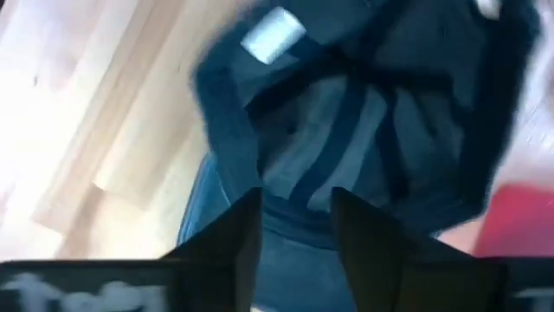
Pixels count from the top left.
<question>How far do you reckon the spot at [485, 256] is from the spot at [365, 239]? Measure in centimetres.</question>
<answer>26.9 cm</answer>
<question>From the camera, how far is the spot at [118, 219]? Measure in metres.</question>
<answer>0.221 m</answer>
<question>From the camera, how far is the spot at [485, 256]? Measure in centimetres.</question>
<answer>26.7 cm</answer>
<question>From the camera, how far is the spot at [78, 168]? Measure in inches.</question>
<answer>8.3 in</answer>
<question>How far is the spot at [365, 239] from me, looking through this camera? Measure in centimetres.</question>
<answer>7.6 cm</answer>
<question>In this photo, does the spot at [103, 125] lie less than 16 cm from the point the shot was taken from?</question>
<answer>no</answer>
